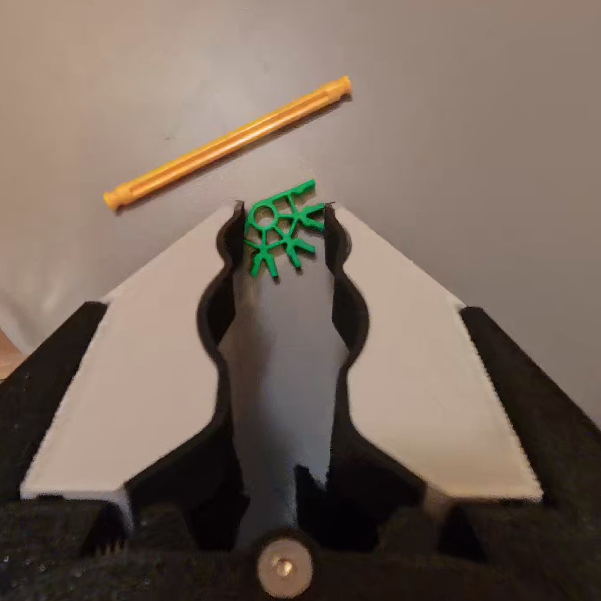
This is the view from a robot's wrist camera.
[request] Where along the depth axis is the dark green flat connector located at (279, 231), counting from the camera, in centimeters?
[reply] 15.0
[request] Check whether the distance from the camera to the spot at (186, 128) is below 10 cm. Write 1 for yes and 0 for no.
[reply] 0
[request] How far is the orange rod located at (226, 145) from where the picture was taken, in centimeters?
[reply] 14.9
[request] Find the real distance, not the image one, between the dark green flat connector located at (279, 231) and the orange rod located at (226, 145). Give it in centimeters.
[reply] 3.3
[request] Where along the depth axis is the spot at (380, 172), counting from the camera, in centimeters?
[reply] 15.4
[request] how far away is the spot at (469, 179) from the camera in this shot
Give it in centimeters.
[reply] 15.5
[request] Is the spot at (100, 146) at less than 9 cm from the camera? Write 1 for yes and 0 for no.
[reply] 0
[request] Say the depth of the spot at (298, 75). Give it in centimeters.
[reply] 15.3
